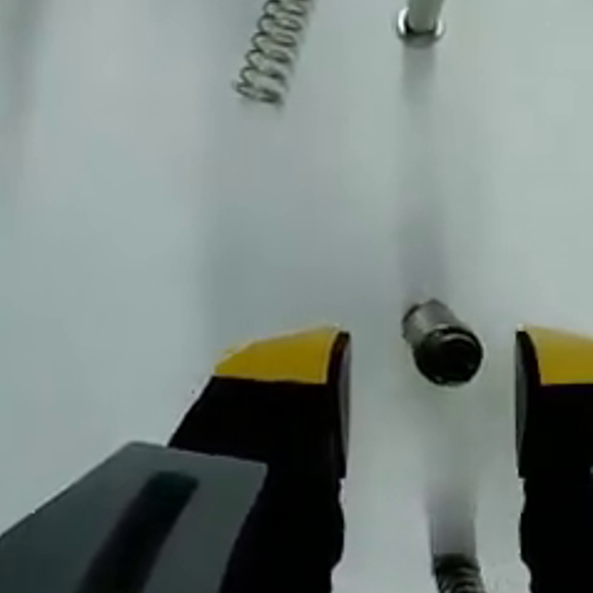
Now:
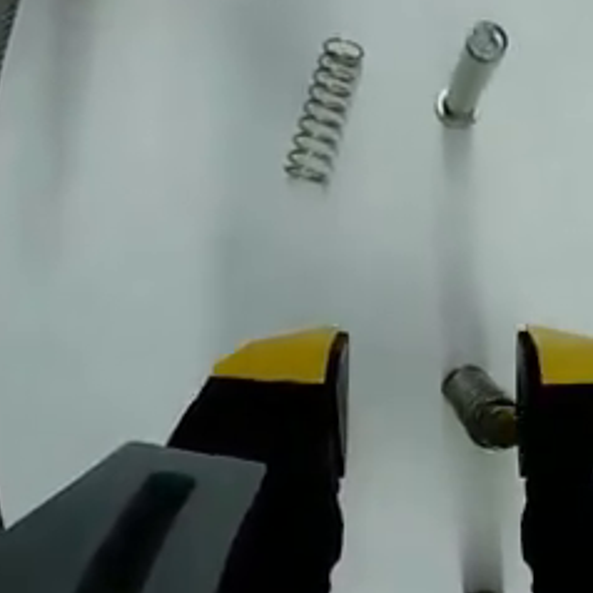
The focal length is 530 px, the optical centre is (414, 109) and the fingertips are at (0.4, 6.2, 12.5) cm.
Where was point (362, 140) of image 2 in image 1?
[318, 59]
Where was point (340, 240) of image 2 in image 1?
[294, 164]
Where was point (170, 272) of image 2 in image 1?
[125, 205]
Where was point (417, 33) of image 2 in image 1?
out of view
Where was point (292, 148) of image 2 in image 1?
[244, 65]
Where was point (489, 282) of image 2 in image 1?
[452, 212]
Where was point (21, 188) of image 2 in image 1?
out of view
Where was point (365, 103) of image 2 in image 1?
[321, 20]
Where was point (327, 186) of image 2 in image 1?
[281, 106]
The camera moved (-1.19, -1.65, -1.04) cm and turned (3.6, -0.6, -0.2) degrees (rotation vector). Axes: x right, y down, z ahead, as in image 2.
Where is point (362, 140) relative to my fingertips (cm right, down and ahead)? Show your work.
Same point in image 1: (318, 59)
Lens distortion: small
Without the rotation = (318, 59) rotated by (-3.6, 0.6, 0.2) degrees = (324, 92)
Parallax in y = 92 - 140 = -48 px
Pixels from centre = 92 - 109 = -17 px
Depth = (focal length · move down - pixels from centre · move ahead) / parallax = (530 · (-1.65) - (-17) · (-1.04)) / (-48) = (-874.5 - 17.68) / (-48) = -892.18 / (-48) = 18.6 cm
Right of the camera = (x - centre x) · depth / focal length = (362 - 414) · 18.6 / 530 = -1.8 cm
Down from the camera = (y - centre y) · depth / focal length = (140 - 109) · 18.6 / 530 = 1.1 cm
Offset = (right, down, depth) - fingertips = (-1.8, 1.1, 18.6) - (0.4, 6.2, 12.5) = (-2.2, -5.1, 6.1) cm
Between the fingers? no
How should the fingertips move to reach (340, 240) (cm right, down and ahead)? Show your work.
Same point in image 1: (294, 164)
Lens distortion: small
Without the rotation = (294, 164) rotated by (-3.6, 0.6, 0.2) degrees = (299, 197)
Parallax in y = 197 - 240 = -43 px
Pixels from centre = 197 - 109 = 88 px
Depth = (focal length · move down - pixels from centre · move ahead) / parallax = (530 · (-1.65) - 88 · (-1.04)) / (-43) = (-874.5 - (-91.52)) / (-43) = -782.98 / (-43) = 18.2 cm
Right of the camera = (x - centre x) · depth / focal length = (340 - 414) · 18.2 / 530 = -2.5 cm
Down from the camera = (y - centre y) · depth / focal length = (240 - 109) · 18.2 / 530 = 4.5 cm
Offset = (right, down, depth) - fingertips = (-2.5, 4.5, 18.2) - (0.4, 6.2, 12.5) = (-2.9, -1.7, 5.7) cm
Between the fingers? no
